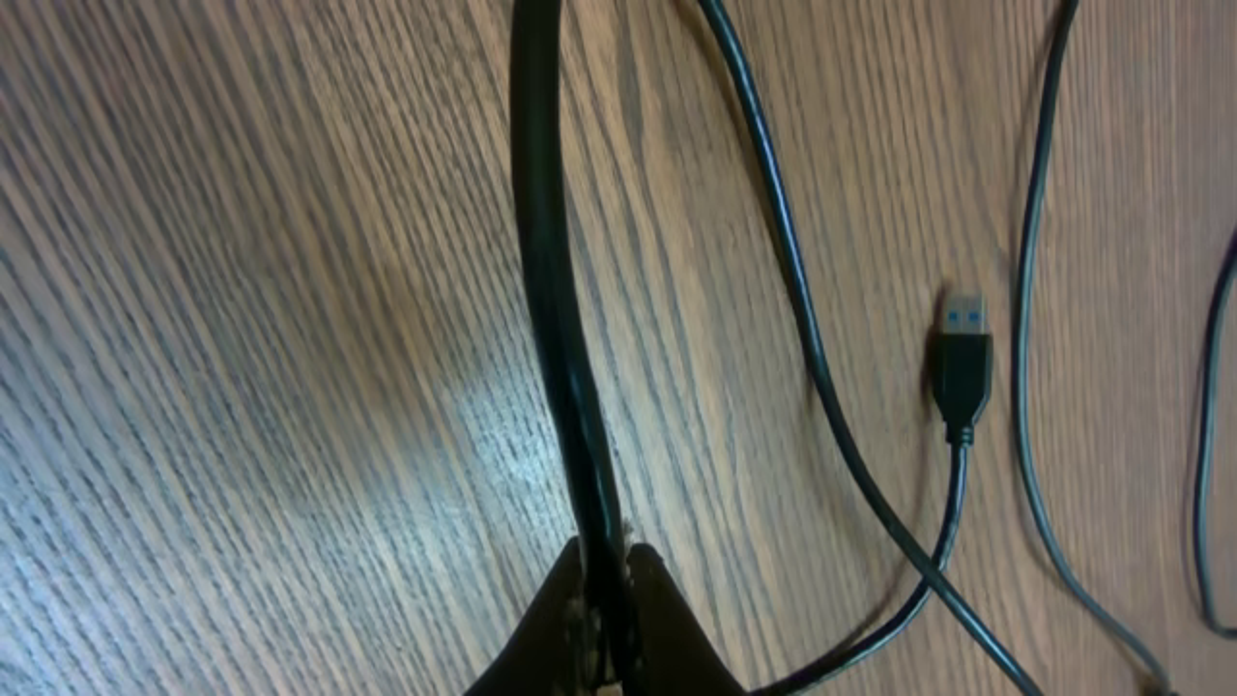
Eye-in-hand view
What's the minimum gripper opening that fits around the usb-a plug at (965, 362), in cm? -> 1.8 centimetres
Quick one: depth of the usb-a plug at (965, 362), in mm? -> 205 millimetres
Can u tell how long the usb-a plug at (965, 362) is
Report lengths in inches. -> 1.8 inches
